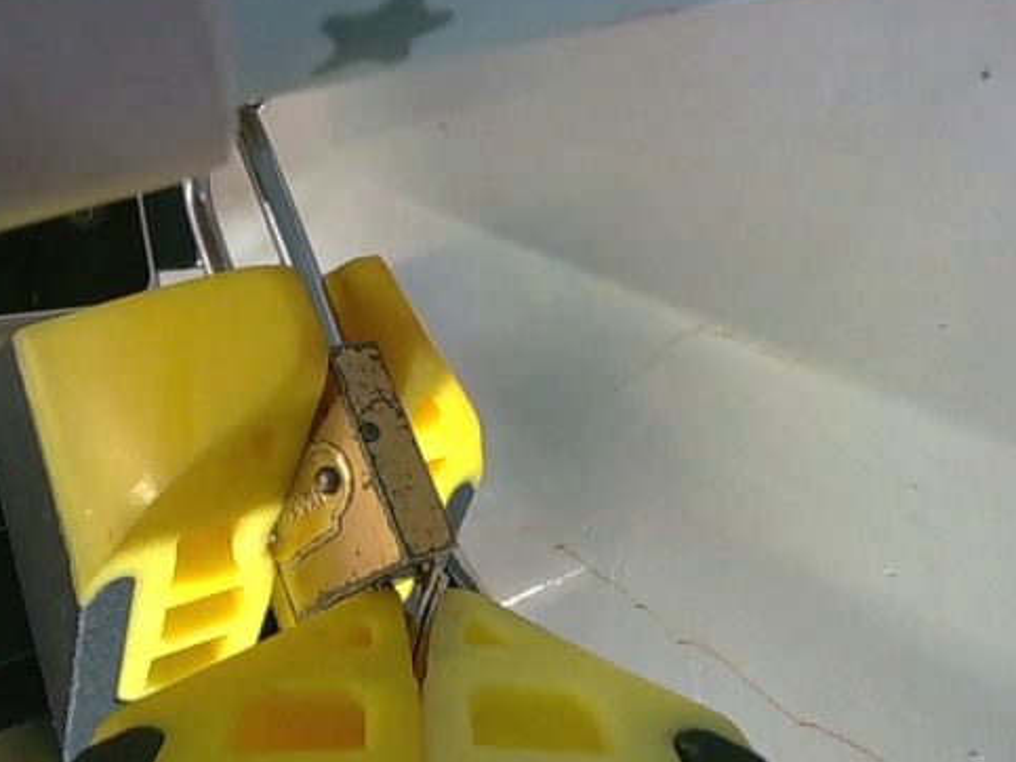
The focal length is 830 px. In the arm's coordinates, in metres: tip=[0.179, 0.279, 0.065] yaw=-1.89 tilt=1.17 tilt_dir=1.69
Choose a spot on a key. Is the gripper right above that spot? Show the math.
Key: pixel (434, 586)
Spot straight below the gripper: (802, 461)
Offset right in the picture ≈ -0.002 m
Offset up in the picture ≈ 0.009 m (measured in the arm's xy plane; from this camera angle, the point appears below the landing spot)
Picture right, in the arm's axes = (cos(yaw), sin(yaw)) = (cos(-1.89), sin(-1.89)) = (-0.314, -0.949)
Picture up, in the arm's axes = (-sin(yaw), cos(yaw)) = (0.949, -0.314)
Move = offset right × picture right + offset up × picture up = -0.002 × (-0.314, -0.949) + 0.009 × (0.949, -0.314) = (0.009, -0.001) m
Target = tip + move = (0.179, 0.279) + (0.009, -0.001) = (0.188, 0.278) m
Length of the move = √(0.009² + (-0.001)²) = 0.009 m
Lined up (within 0.02 m)? 0.009 < 0.02, so yes
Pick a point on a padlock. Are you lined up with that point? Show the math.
Padlock: pixel (371, 478)
Spot straight below the gripper: (802, 461)
Offset right in the picture ≈ -0.011 m
Offset up in the picture ≈ 0.017 m (measured in the arm's xy plane; from this camera angle, the point appears below the landing spot)
Picture right, in the arm's axes = (cos(yaw), sin(yaw)) = (cos(-1.89), sin(-1.89)) = (-0.314, -0.949)
Picture up, in the arm's axes = (-sin(yaw), cos(yaw)) = (0.949, -0.314)
Move = offset right × picture right + offset up × picture up = -0.011 × (-0.314, -0.949) + 0.017 × (0.949, -0.314) = (0.020, 0.005) m
Target = tip + move = (0.179, 0.279) + (0.020, 0.005) = (0.199, 0.284) m
Length of the move = √(0.020² + 0.005²) = 0.021 m
Lined up (within 0.02 m)? 0.021 ≥ 0.02, so no
